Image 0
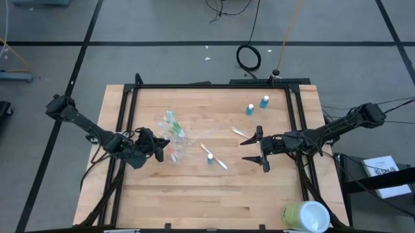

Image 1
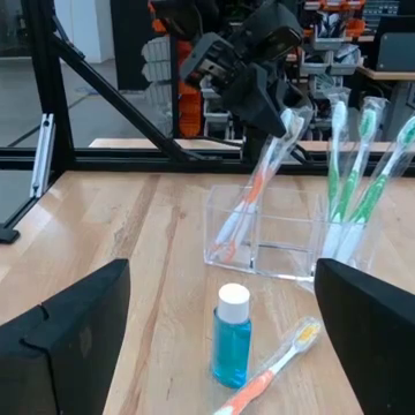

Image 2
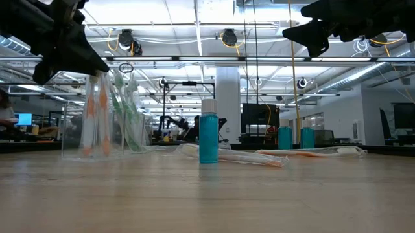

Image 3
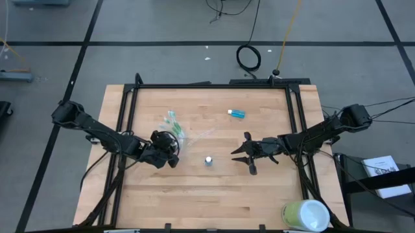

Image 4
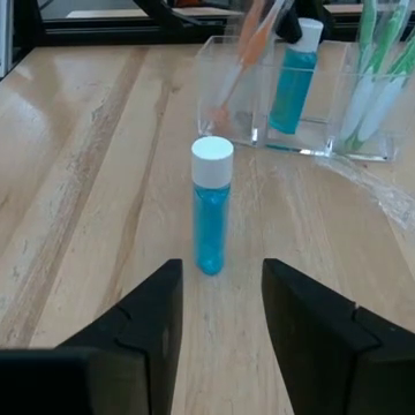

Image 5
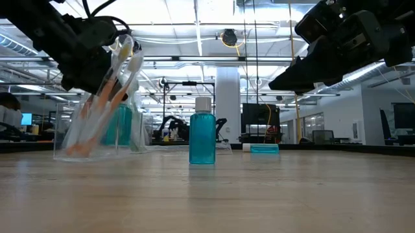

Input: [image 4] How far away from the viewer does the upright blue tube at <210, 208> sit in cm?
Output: 20.7 cm.
